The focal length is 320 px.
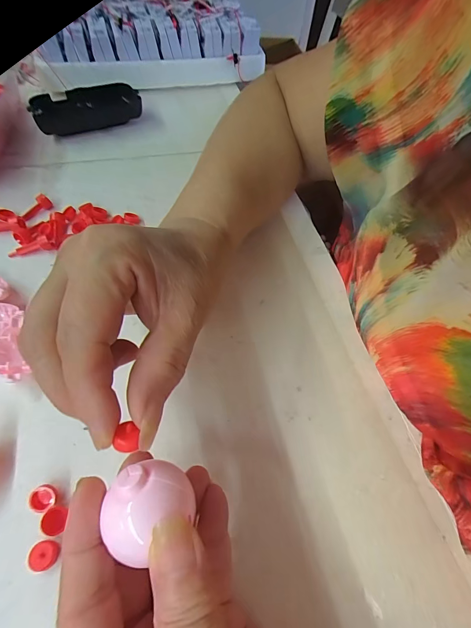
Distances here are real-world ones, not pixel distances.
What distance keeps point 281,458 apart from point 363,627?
0.079 metres

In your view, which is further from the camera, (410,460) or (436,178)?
(410,460)

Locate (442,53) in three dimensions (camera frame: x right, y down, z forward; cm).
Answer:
(10.6, -13.4, 16.5)

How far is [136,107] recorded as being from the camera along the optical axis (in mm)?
363

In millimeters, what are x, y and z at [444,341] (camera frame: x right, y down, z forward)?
(113, 15, 175)

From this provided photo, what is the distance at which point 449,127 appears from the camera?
0.166 m

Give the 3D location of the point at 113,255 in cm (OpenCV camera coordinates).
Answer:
(-4.6, -2.2, 12.2)

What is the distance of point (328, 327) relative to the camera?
0.238 meters

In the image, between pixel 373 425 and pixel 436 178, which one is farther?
pixel 373 425

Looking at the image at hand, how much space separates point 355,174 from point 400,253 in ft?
0.285

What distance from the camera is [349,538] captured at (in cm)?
16.9

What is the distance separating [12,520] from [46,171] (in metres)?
0.294

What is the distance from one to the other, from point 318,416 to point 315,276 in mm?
115

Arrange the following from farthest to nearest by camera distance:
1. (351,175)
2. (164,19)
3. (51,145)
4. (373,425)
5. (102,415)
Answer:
(164,19), (51,145), (351,175), (373,425), (102,415)

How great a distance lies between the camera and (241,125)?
25.0cm

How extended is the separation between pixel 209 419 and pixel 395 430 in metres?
0.117

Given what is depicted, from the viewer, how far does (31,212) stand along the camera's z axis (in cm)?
27.8

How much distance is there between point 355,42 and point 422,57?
1.71 inches

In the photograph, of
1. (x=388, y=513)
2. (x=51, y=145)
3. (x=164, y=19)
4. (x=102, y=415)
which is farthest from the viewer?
(x=164, y=19)

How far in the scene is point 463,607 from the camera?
157mm

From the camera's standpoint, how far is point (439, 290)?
17.4 cm

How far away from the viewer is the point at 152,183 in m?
0.322
